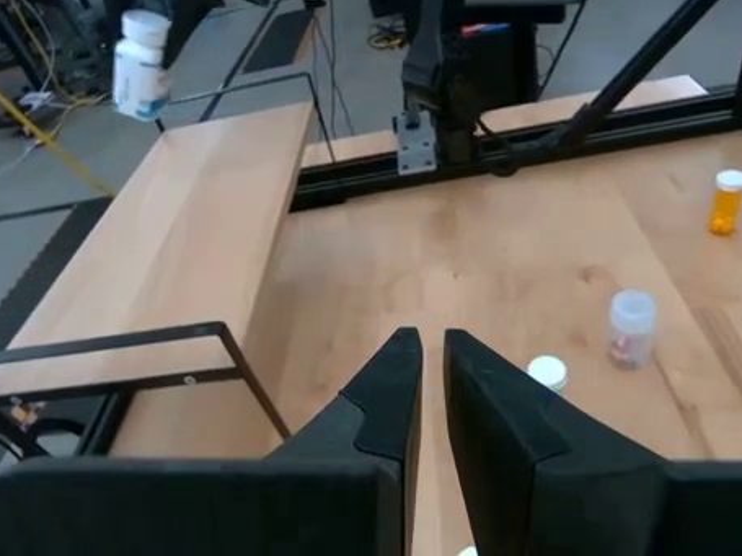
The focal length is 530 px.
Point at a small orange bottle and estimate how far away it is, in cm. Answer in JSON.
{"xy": [733, 180], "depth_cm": 49.0}
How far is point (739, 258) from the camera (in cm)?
49.6
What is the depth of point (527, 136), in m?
0.713
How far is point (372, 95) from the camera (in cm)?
305.6
